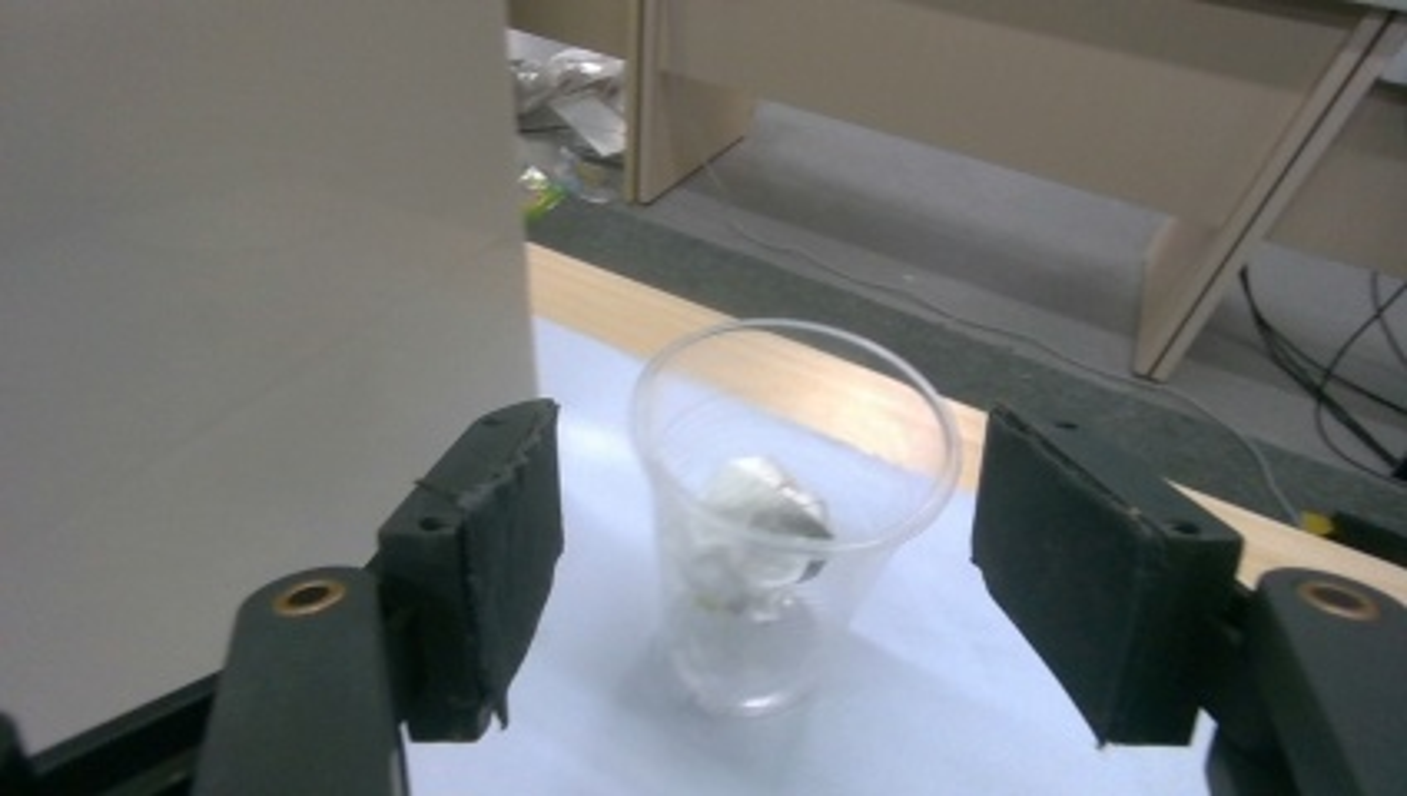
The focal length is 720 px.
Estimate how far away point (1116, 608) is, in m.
0.07
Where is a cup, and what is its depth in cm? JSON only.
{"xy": [794, 429], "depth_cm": 19.3}
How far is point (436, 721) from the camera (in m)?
0.07
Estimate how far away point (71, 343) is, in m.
0.10
